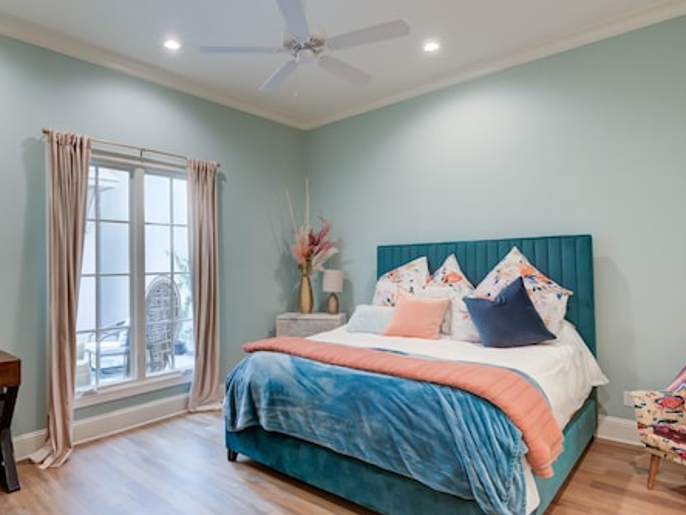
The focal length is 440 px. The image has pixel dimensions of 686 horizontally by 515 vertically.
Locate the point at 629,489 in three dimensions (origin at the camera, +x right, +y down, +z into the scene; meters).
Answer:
(1.67, 1.37, 2.79)

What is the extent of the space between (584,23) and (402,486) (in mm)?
3522

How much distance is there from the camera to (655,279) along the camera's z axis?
11.2ft

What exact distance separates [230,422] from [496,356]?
181 centimetres

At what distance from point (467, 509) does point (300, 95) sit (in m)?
3.92

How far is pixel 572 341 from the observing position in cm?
335

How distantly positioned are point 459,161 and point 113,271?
3.27 m

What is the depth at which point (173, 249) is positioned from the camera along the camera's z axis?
404cm

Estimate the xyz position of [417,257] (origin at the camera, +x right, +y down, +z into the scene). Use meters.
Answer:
(0.71, 0.00, 4.42)

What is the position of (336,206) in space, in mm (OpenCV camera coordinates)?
(-104, -598, 5153)

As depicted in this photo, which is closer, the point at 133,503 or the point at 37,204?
the point at 133,503

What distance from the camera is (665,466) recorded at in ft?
10.3

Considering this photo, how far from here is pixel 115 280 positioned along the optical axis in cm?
357

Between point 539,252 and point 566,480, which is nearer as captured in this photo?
point 566,480

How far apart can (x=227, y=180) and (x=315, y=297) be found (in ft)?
5.76

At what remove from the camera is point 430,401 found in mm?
2150

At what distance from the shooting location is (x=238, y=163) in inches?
181

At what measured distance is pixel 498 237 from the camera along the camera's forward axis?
4.05 m

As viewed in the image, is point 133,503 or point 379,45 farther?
point 379,45

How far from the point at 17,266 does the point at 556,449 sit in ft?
11.6

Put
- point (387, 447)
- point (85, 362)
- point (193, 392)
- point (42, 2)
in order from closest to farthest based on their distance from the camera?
point (387, 447) < point (42, 2) < point (85, 362) < point (193, 392)

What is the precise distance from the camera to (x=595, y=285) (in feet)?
11.9

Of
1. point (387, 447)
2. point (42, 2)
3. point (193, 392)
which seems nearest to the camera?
point (387, 447)
